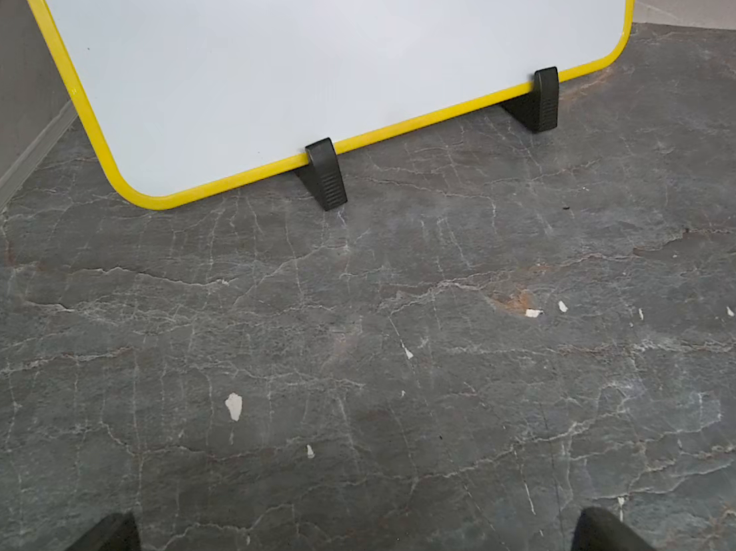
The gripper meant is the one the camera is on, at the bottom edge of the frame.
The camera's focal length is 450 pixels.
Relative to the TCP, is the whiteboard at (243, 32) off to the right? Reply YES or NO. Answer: NO.
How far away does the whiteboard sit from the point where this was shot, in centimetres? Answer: The whiteboard is at a depth of 19.2 cm.
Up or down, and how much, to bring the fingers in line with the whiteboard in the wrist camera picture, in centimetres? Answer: On the wrist cam picture, the whiteboard is away from where the fingers aim, vertically, by 9.4 cm up.
